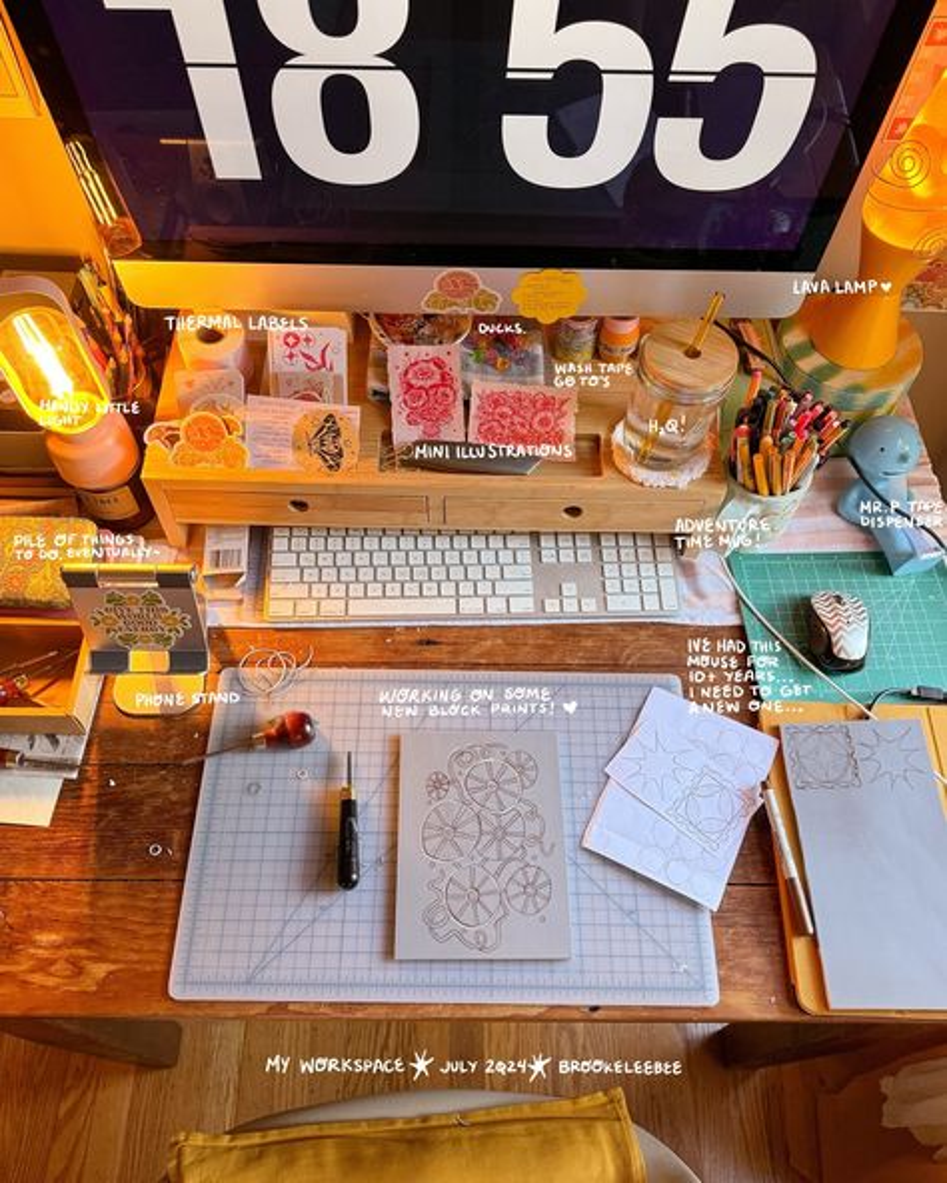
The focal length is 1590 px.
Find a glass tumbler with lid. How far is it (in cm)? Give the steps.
Position in the image: (676, 394)
Edge pixels: (648, 468), (698, 320)
Size in pixels = √((698 − 648)² + (468 − 320)²) = 156 px
Physical size ≈ 14.2 cm
Depth = focal length × physical size / size in pixels = 1590 × 14.2 / 156 = 144.7 cm
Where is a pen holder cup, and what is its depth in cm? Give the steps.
Position in the image: (756, 514)
Edge pixels: (718, 530), (812, 482)
Size in pixels = √((812 − 718)² + (530 − 482)²) = 106 px
Physical size ≈ 10.1 cm
Depth = focal length × physical size / size in pixels = 1590 × 10.1 / 106 = 151.5 cm
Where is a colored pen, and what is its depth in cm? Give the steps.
Position in the image: (788, 864)
Edge pixels: (768, 786), (810, 936)
Size in pixels = √((810 − 768)² + (936 − 786)²) = 156 px
Physical size ≈ 13.5 cm
Depth = focal length × physical size / size in pixels = 1590 × 13.5 / 156 = 137.6 cm
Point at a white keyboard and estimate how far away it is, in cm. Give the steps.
Position in the image: (468, 578)
Edge pixels: (268, 574), (676, 578)
Size in pixels = √((676 − 268)² + (578 − 574)²) = 408 px
Physical size ≈ 39.1 cm
Depth = focal length × physical size / size in pixels = 1590 × 39.1 / 408 = 152.4 cm
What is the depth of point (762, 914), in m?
1.383
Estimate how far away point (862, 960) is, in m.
1.350
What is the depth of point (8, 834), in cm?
139.7
